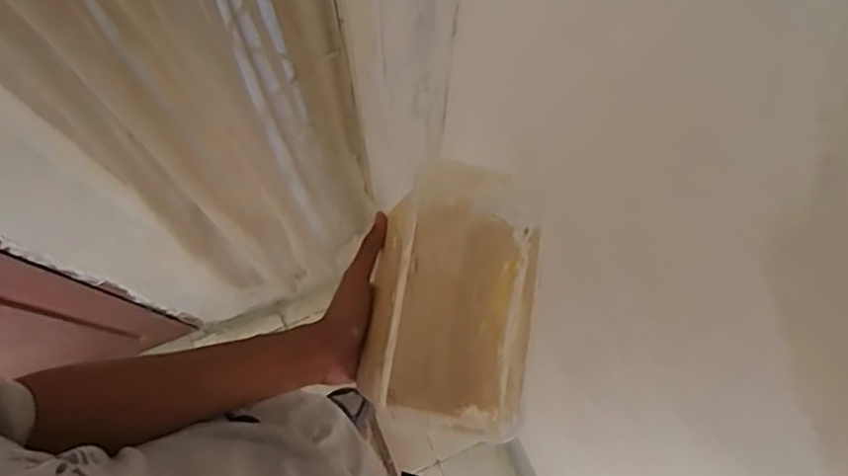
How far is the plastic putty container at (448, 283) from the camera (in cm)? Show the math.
Edge pixels: (476, 166), (433, 424)
Physical size ≈ 21.8 cm
Apparent size = √((476 − 433)² + (424 − 166)²) = 262 px
Focal length ≈ 640 px
Depth = focal length × physical size ÷ apparent size = 640 × 21.8 ÷ 262 = 53.3 cm
